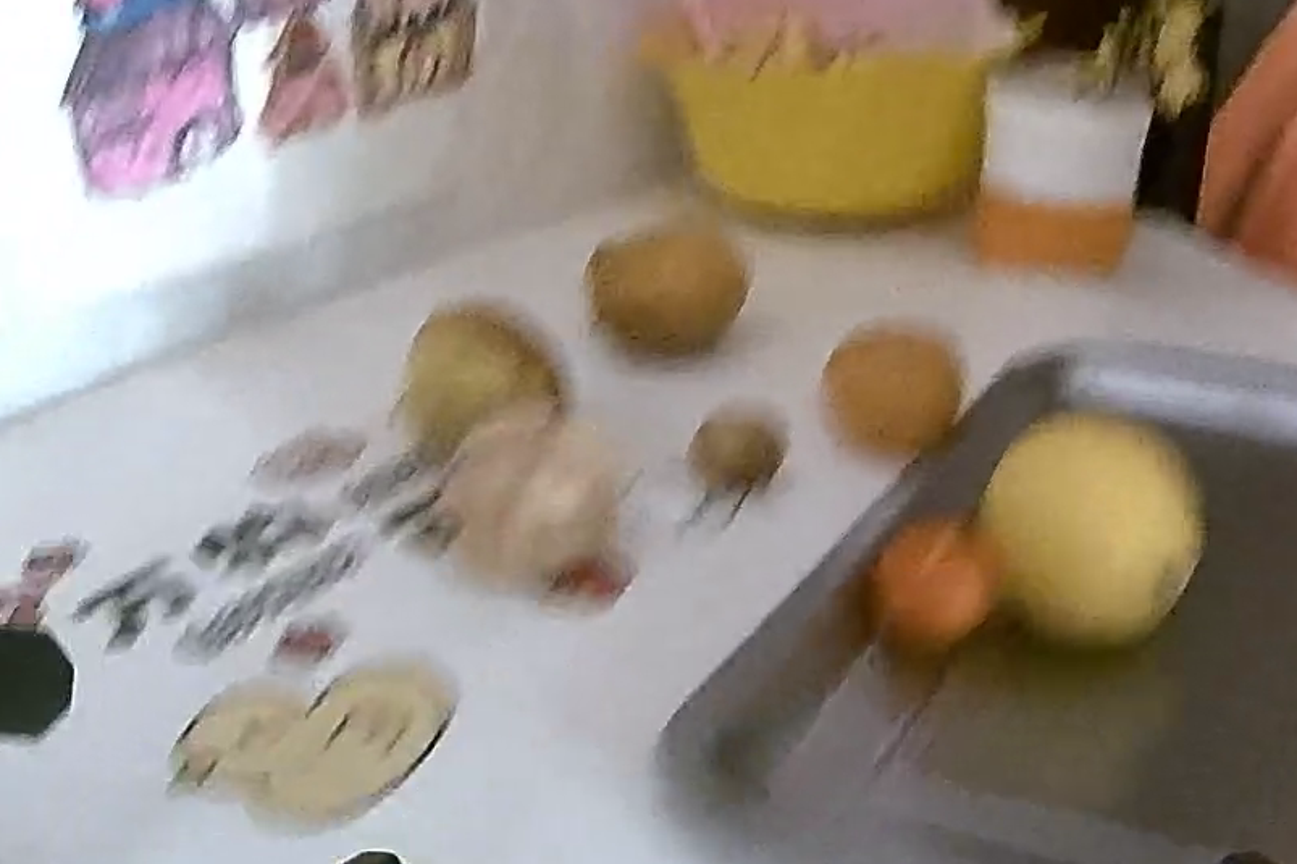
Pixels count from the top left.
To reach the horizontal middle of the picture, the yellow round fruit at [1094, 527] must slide left.
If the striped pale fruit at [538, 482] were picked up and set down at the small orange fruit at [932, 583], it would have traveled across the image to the right.
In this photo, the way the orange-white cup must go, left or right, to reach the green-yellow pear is left.
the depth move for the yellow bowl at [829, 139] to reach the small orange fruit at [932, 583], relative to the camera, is closer
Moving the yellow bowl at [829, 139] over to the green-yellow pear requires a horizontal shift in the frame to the left.
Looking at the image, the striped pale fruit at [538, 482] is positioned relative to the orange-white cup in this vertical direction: down.
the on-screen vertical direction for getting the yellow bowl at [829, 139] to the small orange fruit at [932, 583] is down
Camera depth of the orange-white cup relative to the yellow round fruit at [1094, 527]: farther.
